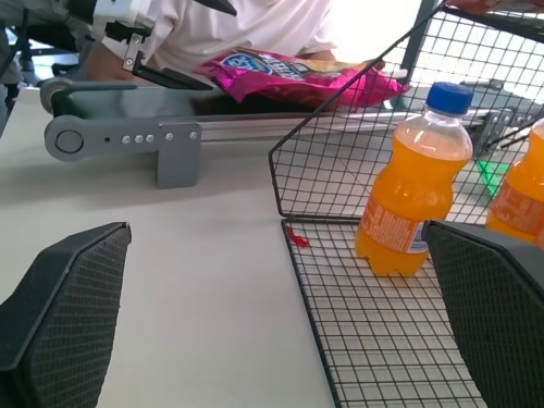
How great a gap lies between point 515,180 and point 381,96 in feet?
0.529

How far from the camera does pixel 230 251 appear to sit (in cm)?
36.1

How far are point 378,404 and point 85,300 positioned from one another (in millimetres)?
240

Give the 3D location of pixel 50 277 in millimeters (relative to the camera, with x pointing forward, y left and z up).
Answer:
(66, 35, -12)

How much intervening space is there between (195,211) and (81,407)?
0.337 metres

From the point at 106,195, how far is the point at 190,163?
8.7cm

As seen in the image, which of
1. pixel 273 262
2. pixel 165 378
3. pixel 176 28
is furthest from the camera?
pixel 176 28

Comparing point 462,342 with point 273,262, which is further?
point 273,262

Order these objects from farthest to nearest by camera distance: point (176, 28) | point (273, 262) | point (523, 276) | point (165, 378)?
point (176, 28), point (273, 262), point (165, 378), point (523, 276)

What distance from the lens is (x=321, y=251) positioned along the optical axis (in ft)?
1.256

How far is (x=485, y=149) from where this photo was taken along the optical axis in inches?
24.03

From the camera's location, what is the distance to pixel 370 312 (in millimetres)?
330

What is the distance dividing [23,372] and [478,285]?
76mm

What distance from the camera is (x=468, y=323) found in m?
0.085

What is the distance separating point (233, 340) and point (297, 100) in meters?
0.273

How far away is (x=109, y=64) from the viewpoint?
0.683m

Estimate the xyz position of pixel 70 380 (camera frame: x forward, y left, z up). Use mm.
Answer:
(64, 31, -28)

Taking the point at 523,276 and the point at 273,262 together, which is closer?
the point at 523,276

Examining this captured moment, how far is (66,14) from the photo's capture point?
0.347 metres

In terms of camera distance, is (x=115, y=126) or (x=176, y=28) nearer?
(x=115, y=126)

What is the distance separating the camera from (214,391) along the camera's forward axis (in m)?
0.252

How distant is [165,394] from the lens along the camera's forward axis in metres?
0.244

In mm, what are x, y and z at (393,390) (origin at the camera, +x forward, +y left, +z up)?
(275, -76, -118)
